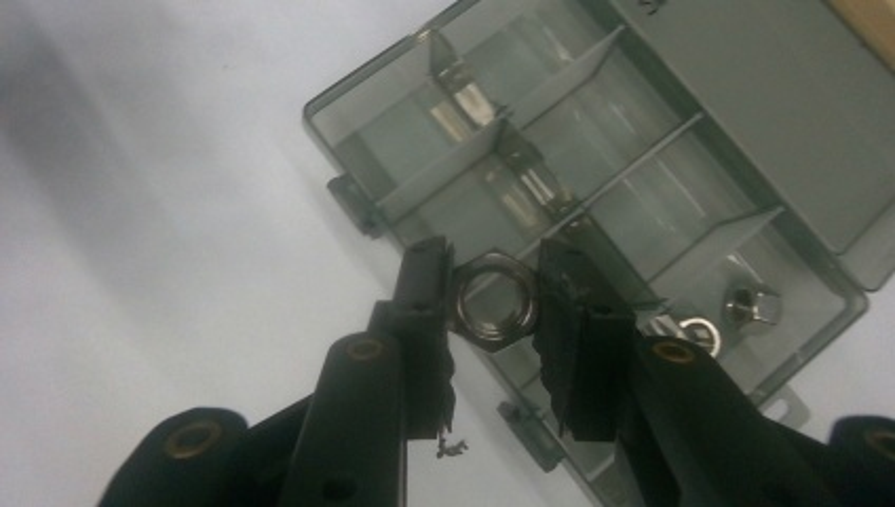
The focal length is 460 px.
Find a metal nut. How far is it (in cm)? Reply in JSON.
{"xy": [754, 305], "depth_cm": 20.3}
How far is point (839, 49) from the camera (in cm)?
23.0
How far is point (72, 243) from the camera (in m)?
0.208
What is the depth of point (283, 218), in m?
0.213
